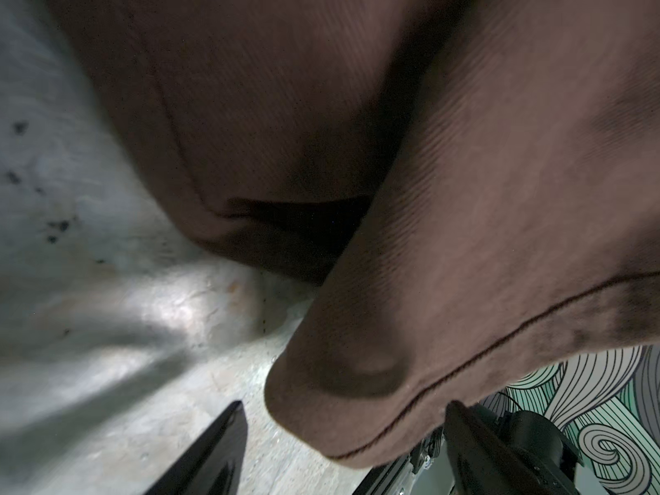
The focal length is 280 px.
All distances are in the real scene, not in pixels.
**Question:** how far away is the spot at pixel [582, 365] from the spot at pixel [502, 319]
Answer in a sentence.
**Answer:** The segment joining the spot at pixel [502, 319] and the spot at pixel [582, 365] has a length of 65.7 centimetres.

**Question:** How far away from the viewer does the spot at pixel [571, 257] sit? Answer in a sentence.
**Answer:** The z-distance from the camera to the spot at pixel [571, 257] is 9.7 centimetres.

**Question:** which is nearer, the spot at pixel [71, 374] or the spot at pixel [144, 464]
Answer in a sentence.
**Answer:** Between the spot at pixel [71, 374] and the spot at pixel [144, 464], the lens is nearest to the spot at pixel [71, 374].

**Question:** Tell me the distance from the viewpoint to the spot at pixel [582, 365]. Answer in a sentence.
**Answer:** As far as I can tell, the spot at pixel [582, 365] is 53.8 centimetres from the camera.

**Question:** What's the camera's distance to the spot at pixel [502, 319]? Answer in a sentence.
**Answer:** Along the camera's viewing axis, the spot at pixel [502, 319] is 10.9 centimetres out.

